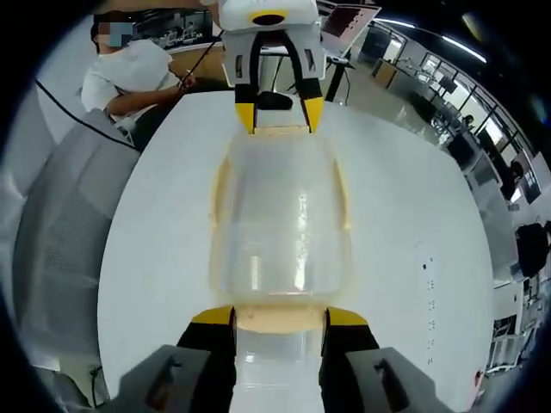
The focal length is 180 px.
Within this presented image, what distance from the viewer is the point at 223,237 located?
0.245m

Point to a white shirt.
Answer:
[128, 77]

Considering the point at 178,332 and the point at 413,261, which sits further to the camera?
the point at 413,261

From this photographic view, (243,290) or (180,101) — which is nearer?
(243,290)

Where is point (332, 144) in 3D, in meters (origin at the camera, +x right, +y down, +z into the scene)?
(0.124, -0.165, 0.361)

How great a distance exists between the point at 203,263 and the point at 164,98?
75.8cm

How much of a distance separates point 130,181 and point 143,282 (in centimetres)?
19.9

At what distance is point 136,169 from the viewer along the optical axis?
276 mm

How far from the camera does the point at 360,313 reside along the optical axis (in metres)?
0.219

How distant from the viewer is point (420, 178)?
0.375 metres

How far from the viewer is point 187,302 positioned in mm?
199

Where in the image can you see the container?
(280, 223)

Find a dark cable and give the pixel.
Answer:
[77,120]

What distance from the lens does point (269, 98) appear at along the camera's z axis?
0.380 meters

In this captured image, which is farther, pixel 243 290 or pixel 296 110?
pixel 296 110

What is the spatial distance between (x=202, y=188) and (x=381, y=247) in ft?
1.029

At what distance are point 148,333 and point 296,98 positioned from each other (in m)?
0.625

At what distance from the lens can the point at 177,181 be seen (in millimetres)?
275

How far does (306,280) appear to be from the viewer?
230 millimetres

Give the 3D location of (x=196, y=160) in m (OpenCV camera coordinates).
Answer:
(-0.146, -0.110, 0.299)
